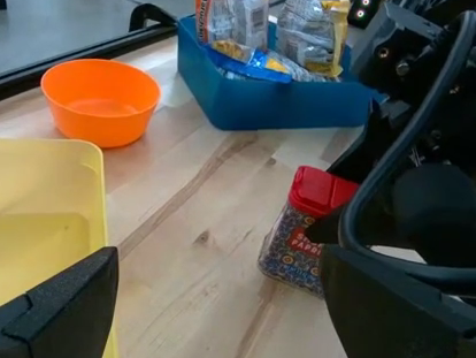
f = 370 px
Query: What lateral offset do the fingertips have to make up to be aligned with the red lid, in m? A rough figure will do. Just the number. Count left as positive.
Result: -0.08
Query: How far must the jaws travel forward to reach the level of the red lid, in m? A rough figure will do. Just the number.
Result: 0.15
